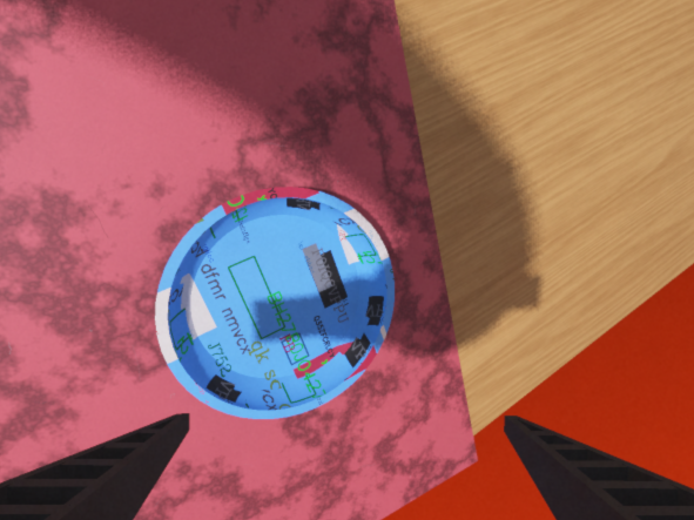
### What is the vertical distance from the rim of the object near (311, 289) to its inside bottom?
15mm

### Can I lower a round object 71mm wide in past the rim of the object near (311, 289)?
Yes

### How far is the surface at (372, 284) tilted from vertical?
37°

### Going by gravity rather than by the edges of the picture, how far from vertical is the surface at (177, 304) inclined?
36°

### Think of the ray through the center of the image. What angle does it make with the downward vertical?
25°

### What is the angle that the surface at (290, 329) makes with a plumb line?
90°

